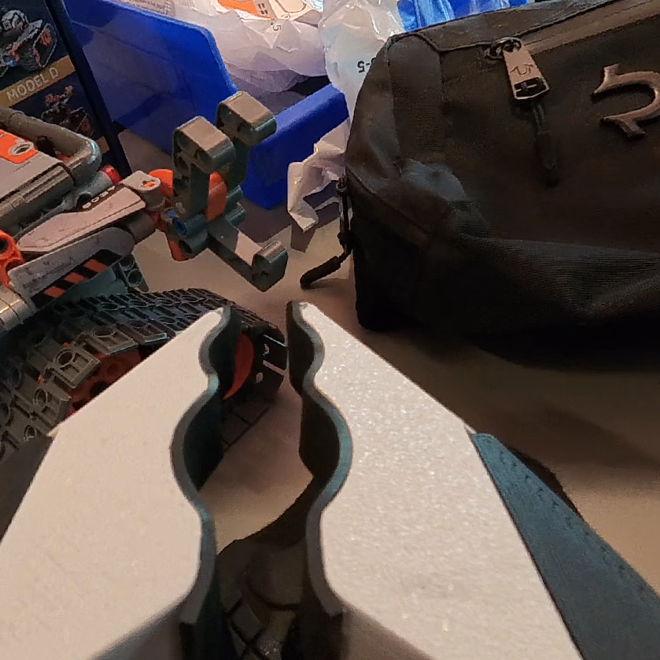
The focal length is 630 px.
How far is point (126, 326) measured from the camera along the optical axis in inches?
7.77

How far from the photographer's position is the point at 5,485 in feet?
0.26

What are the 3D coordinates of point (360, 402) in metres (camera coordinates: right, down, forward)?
(0.004, 0.012, 0.102)

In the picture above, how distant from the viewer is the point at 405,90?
29.1 centimetres

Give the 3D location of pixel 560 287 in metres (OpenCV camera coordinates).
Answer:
(0.070, -0.012, 0.206)

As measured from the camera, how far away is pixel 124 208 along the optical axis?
7.46 inches

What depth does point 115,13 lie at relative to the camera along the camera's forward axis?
1.089 feet

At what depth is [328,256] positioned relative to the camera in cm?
32.7

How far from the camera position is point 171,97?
35.2 cm

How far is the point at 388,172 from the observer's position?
0.868 feet

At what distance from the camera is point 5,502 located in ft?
0.26

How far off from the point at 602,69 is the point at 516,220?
78 mm

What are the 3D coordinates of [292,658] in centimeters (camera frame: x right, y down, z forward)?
(-1.1, 9.1, 16.8)
